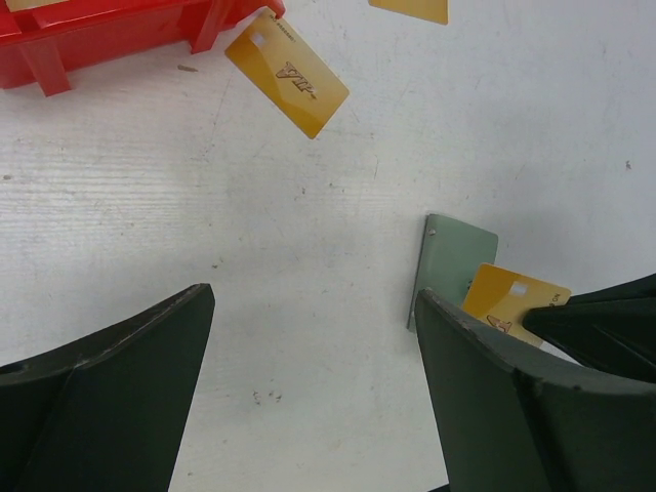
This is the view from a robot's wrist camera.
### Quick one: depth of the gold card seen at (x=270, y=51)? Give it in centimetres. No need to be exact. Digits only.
29

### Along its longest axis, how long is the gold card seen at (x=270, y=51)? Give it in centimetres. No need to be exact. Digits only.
8

